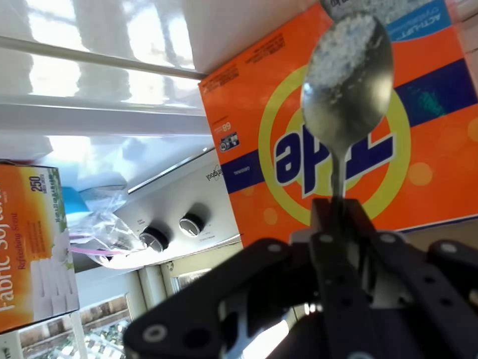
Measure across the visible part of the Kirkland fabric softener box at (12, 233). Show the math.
Real size ≈ 18.4 cm
Opposite edges: (12, 164), (12, 329)
Size in the image = 329 - 164 = 165 px
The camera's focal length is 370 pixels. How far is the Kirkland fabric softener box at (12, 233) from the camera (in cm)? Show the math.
Distance from the camera = focal length · real size / size in the image = 370 · 18.4 / 165 = 41.3 cm
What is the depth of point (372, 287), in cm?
12.5
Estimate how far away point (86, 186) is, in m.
0.675
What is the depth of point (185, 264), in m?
1.318
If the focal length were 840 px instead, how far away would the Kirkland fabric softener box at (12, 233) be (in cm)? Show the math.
Distance from the camera = focal length · real size / size in the image = 840 · 18.4 / 165 = 93.7 cm
